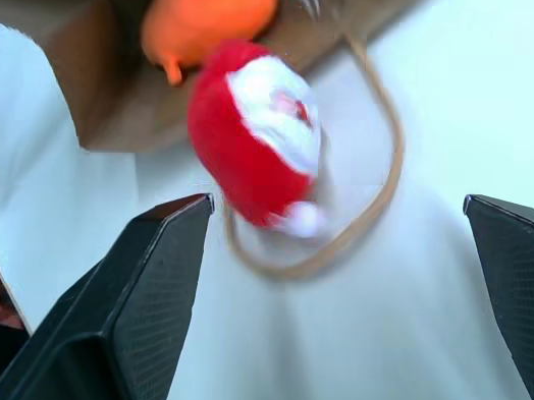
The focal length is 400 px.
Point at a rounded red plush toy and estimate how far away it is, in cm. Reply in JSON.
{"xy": [253, 112], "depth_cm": 13.6}
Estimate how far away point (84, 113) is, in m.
0.200
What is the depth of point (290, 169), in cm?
13.8
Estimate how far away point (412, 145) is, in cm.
15.8
